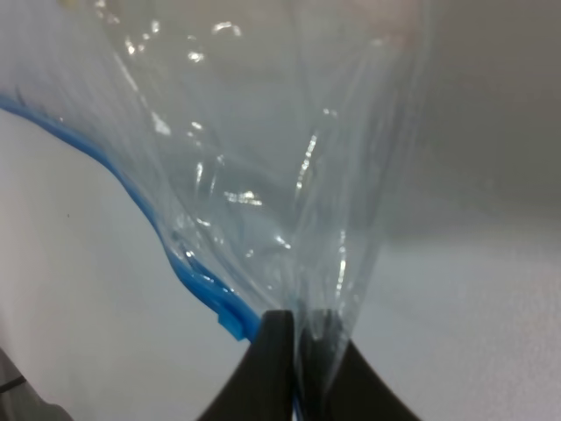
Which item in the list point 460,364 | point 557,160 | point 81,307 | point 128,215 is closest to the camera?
point 557,160

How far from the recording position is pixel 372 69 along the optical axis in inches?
4.84

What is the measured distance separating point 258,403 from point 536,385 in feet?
0.227

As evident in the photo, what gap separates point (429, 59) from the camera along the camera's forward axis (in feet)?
0.364

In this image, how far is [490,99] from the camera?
10.3 cm

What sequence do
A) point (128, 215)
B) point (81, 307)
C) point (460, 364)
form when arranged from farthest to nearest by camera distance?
point (81, 307) > point (128, 215) > point (460, 364)

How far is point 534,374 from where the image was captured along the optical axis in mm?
115

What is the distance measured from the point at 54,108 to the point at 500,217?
21.5 centimetres

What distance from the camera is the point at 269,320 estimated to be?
10.9 centimetres

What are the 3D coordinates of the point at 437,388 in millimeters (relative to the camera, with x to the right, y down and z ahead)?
(40, 44, 136)

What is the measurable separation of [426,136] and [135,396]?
0.265 m

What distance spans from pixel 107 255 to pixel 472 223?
209 millimetres

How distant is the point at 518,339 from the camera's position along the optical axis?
11.6 centimetres

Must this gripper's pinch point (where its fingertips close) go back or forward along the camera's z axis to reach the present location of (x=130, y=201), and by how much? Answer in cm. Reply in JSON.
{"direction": "forward", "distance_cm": 11.9}

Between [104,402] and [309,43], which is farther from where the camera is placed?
[104,402]

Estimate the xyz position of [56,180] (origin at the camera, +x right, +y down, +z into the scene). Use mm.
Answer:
(-120, -18, 288)

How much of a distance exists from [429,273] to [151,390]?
0.717 feet

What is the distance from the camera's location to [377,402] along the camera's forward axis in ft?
0.266

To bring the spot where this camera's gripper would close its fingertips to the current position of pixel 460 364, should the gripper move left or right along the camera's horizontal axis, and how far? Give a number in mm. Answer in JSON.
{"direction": "right", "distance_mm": 39}

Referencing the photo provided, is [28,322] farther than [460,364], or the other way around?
[28,322]

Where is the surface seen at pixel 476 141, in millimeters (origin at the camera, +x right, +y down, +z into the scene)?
(40, -15, 109)

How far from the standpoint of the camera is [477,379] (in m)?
0.126

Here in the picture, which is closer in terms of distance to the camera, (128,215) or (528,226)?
(528,226)

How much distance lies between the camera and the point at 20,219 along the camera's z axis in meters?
0.355

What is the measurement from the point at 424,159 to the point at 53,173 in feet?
0.747

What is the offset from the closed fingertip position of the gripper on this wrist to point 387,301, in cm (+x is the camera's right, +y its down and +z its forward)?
(2.4, -0.7, 2.1)

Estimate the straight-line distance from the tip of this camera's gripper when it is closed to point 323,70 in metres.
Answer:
0.068
